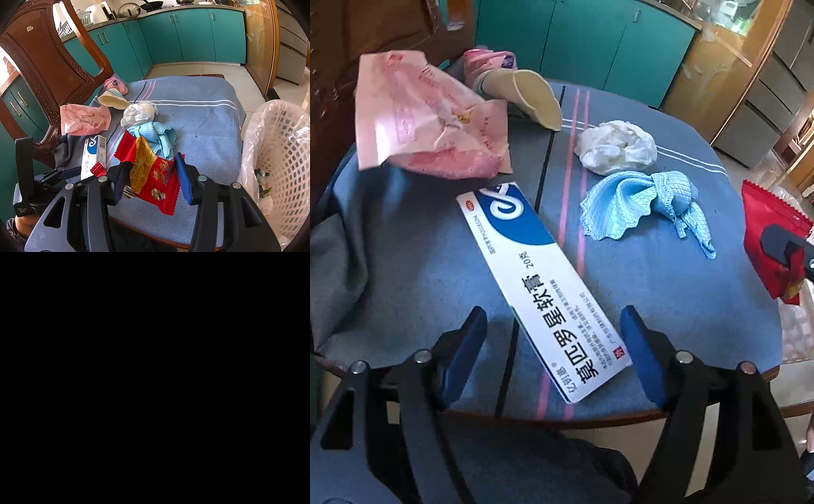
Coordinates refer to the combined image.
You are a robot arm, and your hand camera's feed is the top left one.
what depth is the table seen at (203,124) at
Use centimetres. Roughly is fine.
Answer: Around 21cm.
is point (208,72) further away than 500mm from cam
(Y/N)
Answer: Y
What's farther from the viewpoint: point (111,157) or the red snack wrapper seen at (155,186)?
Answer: Point (111,157) is deeper.
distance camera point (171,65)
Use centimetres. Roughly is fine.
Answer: It's roughly 146cm from the lens.
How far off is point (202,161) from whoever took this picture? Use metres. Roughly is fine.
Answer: 0.17m or so.
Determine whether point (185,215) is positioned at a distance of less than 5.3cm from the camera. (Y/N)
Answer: N
